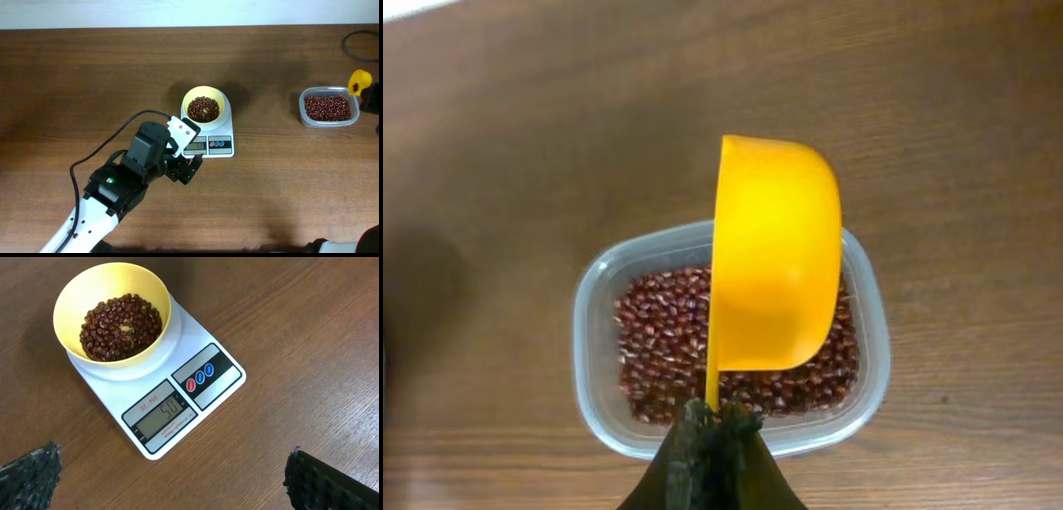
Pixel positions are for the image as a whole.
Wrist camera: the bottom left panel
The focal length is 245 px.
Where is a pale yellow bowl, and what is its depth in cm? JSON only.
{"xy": [113, 311], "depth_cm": 28.9}
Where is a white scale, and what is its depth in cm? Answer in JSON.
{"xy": [184, 402], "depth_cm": 27.9}
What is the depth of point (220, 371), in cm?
29.2
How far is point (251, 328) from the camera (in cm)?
33.3
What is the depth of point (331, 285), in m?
0.36
